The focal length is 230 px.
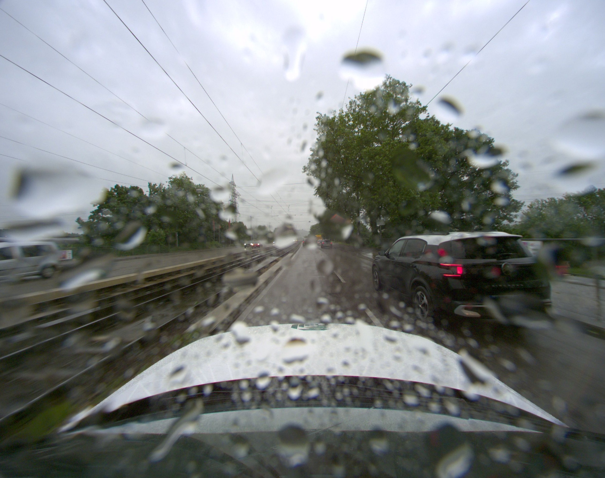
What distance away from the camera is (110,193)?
34.8m

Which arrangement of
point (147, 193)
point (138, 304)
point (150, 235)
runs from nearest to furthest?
1. point (138, 304)
2. point (150, 235)
3. point (147, 193)

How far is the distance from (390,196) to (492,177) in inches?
553

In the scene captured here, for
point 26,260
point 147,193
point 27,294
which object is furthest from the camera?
point 147,193

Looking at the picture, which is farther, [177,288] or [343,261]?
[343,261]

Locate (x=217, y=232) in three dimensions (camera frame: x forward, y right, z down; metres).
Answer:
(65.52, -25.94, -1.58)

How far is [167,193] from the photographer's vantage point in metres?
37.9

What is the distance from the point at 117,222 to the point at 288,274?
34713 millimetres

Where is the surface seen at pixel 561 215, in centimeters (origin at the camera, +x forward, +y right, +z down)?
(3985, 4479, -383)

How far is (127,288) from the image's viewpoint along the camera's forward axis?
8.70m

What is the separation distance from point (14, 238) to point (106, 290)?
39.4 meters

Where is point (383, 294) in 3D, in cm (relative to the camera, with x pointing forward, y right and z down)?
(609, 207, 151)

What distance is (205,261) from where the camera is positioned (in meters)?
17.1

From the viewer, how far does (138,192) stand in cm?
3674

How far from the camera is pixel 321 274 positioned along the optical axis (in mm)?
9858

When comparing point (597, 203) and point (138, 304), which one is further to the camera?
point (597, 203)

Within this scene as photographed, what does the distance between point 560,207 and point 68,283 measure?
212 ft

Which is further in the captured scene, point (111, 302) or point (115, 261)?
point (115, 261)

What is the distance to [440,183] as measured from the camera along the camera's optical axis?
92.1 ft

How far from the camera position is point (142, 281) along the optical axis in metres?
9.75

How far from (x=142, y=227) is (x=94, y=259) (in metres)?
11.9

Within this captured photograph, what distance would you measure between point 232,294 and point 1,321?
16.4 ft

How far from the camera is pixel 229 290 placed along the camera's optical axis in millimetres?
7254
